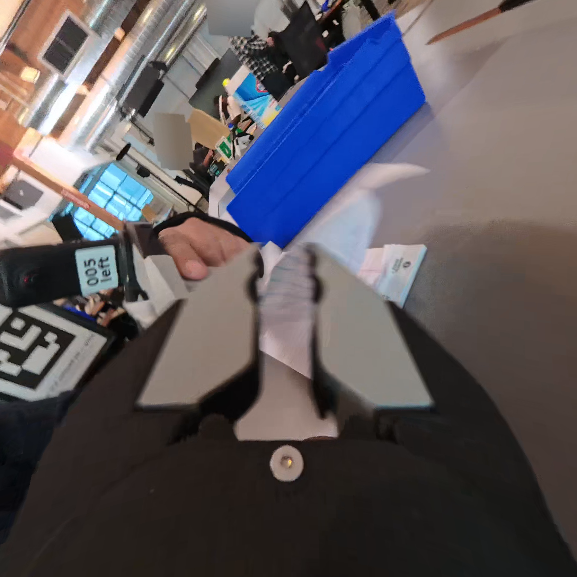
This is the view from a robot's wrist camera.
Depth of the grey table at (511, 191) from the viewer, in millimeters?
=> About 187 mm.
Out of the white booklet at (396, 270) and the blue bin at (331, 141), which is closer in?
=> The white booklet.
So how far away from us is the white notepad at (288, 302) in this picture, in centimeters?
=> About 31.2 cm.
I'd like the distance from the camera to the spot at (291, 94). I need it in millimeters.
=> About 1346 mm.
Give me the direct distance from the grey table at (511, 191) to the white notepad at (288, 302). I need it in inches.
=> About 8.4 in.
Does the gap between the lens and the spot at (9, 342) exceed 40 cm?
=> Yes.
